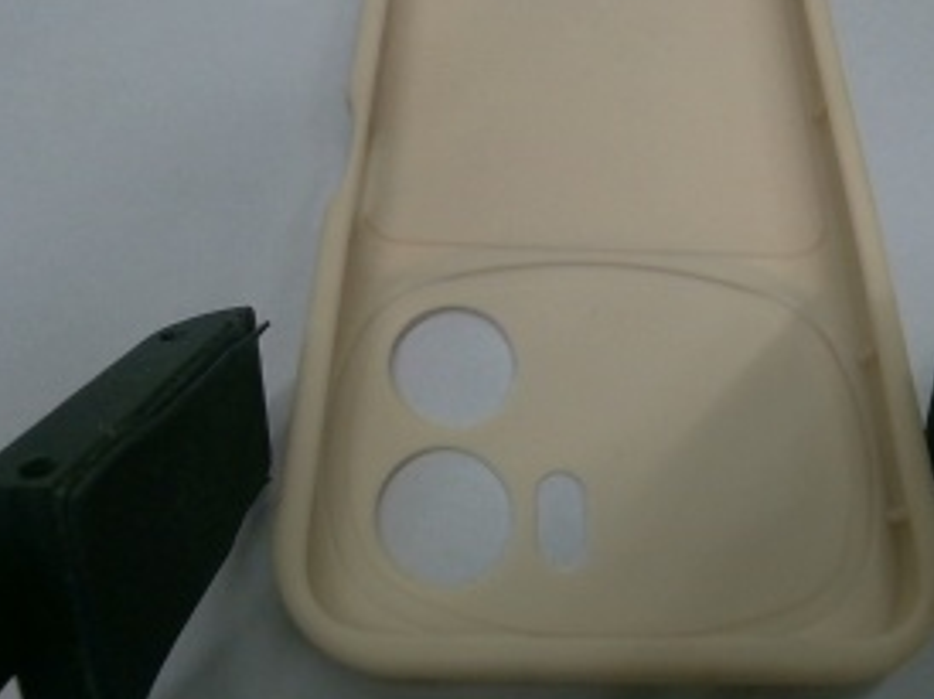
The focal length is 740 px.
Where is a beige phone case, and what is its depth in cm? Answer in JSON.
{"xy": [598, 397], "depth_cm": 9.4}
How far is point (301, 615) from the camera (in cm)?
8.1
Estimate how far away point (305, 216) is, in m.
0.11
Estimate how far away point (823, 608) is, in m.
0.09
